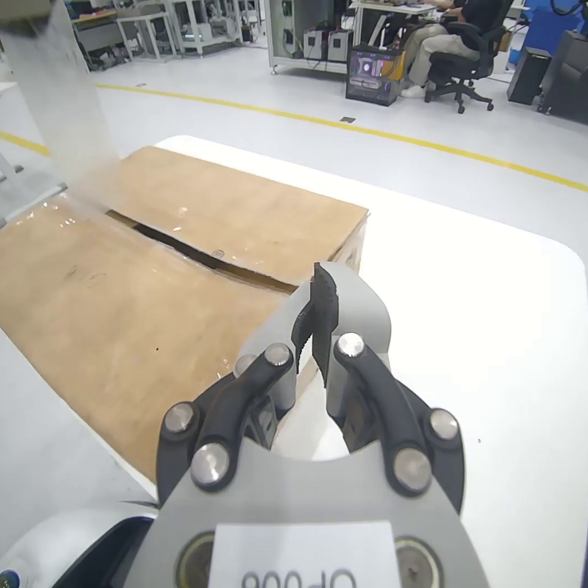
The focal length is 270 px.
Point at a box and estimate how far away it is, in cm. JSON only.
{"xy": [128, 327], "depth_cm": 17.0}
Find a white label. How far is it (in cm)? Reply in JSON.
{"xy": [346, 554], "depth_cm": 4.4}
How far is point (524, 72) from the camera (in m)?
2.38
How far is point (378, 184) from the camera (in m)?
1.64
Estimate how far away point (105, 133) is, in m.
0.26
